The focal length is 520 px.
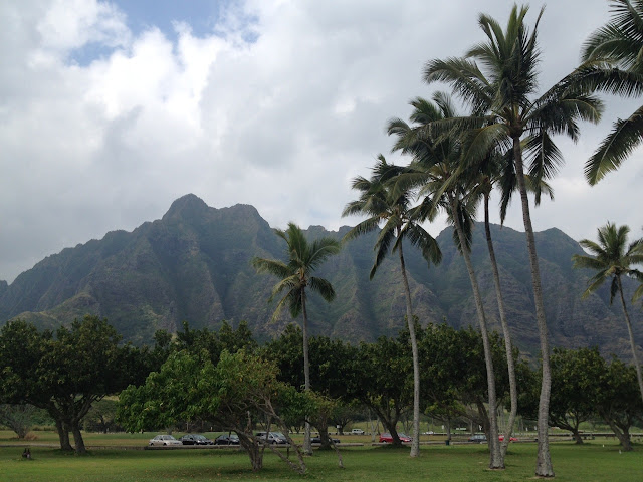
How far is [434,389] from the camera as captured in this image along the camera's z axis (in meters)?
39.2

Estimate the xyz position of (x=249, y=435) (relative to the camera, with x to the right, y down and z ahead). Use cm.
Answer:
(-321, 869, 2345)

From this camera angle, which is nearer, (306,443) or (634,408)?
(306,443)

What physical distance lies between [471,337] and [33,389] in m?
30.6

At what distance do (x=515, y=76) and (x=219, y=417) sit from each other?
1921cm

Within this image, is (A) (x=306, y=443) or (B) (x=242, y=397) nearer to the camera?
(B) (x=242, y=397)

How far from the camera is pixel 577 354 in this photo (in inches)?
1727

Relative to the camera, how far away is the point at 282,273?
120 feet

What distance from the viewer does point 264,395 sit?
23.4 metres

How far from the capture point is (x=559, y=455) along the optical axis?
36469mm

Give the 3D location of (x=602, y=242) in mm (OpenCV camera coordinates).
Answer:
(20718, 111, 38719)

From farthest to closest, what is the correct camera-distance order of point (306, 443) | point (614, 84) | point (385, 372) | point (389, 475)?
point (385, 372)
point (306, 443)
point (389, 475)
point (614, 84)

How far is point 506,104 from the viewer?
19.8 m

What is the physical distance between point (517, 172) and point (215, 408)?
50.6ft

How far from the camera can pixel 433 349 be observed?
3719 centimetres

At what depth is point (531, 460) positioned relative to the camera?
3050 cm

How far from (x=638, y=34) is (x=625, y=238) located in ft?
87.3

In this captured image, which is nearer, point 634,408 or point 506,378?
point 506,378

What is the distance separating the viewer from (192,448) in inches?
1937

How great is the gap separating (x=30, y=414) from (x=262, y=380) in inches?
2373

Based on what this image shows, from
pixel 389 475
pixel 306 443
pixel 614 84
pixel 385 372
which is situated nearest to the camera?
pixel 614 84

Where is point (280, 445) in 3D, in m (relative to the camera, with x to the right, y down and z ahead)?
(-3.95, 19.83, 50.91)

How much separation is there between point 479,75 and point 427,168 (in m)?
6.63
